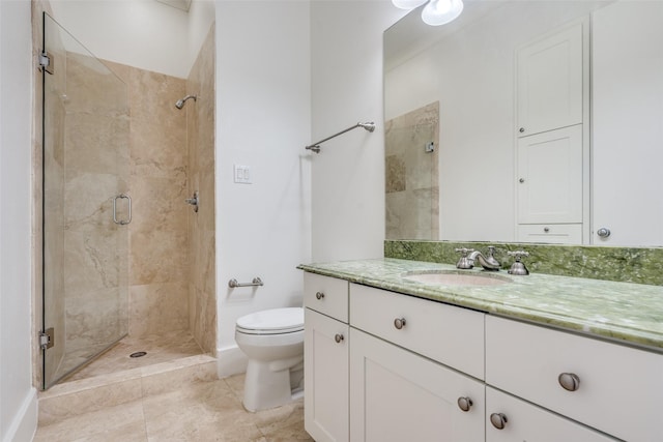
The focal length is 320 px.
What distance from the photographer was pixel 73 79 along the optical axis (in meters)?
2.01

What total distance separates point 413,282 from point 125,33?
2970 mm

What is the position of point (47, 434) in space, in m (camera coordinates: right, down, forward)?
(-1.27, 0.95, 1.44)

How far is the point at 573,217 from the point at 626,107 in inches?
13.3

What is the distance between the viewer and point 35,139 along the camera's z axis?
156 cm

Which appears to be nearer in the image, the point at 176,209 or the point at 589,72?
the point at 589,72

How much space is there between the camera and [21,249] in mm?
1371

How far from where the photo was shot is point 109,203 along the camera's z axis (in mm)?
2352

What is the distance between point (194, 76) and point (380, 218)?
1.91 m

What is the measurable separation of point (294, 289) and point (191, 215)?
1107mm

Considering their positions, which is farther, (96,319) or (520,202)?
(96,319)

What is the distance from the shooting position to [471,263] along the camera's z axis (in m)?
1.20

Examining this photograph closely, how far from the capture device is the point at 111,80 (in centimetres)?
232

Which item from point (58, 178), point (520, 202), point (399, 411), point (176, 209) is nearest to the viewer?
point (399, 411)

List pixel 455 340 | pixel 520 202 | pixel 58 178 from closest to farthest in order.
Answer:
pixel 455 340, pixel 520 202, pixel 58 178

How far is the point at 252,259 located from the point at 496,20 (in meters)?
1.77

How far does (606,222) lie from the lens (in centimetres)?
95

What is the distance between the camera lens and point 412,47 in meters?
1.56

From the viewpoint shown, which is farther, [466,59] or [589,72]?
[466,59]

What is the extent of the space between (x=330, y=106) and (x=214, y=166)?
0.85 m

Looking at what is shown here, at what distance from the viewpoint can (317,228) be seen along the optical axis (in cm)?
231

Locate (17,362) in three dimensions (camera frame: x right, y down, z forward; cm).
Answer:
(-127, 57, 131)

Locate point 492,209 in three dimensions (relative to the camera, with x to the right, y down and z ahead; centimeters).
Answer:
(62, -4, 125)
